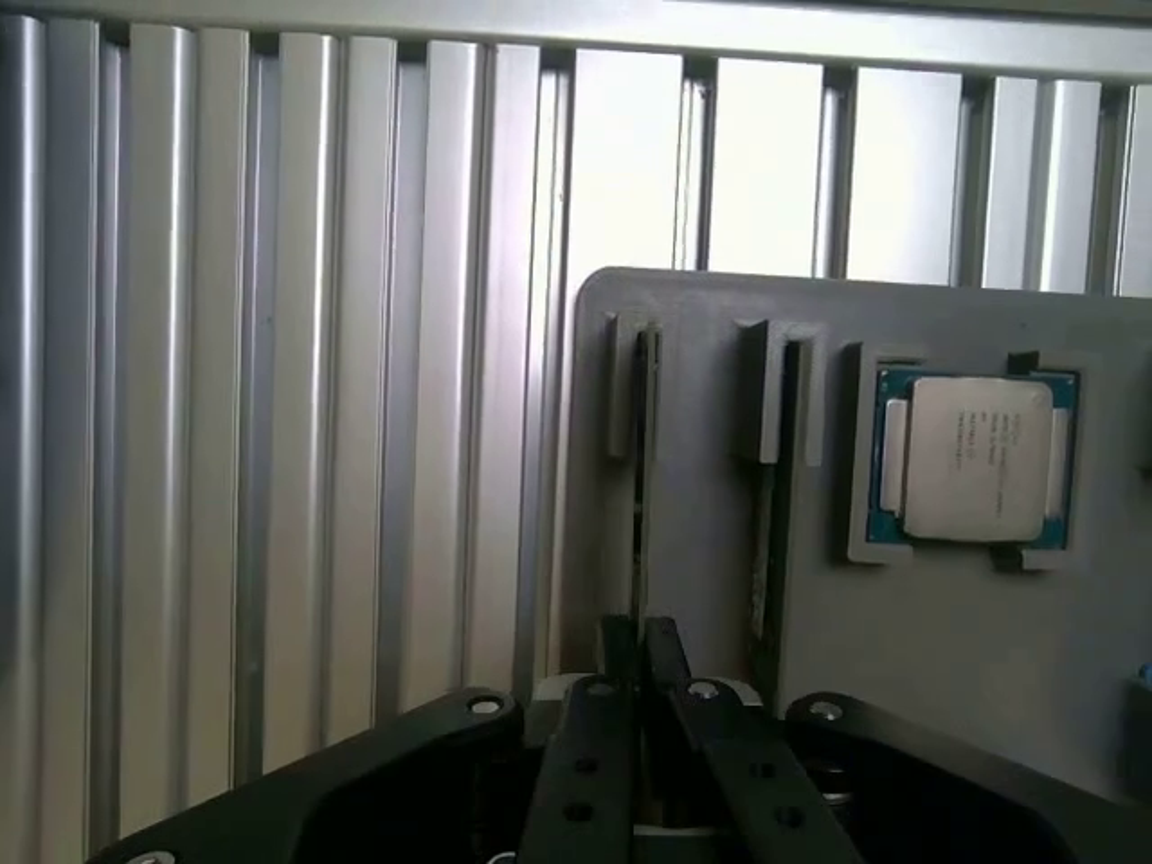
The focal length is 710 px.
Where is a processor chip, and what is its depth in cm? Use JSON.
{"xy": [978, 467], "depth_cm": 18.1}
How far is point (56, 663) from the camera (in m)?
0.20
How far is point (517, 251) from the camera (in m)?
0.20
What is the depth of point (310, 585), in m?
0.20
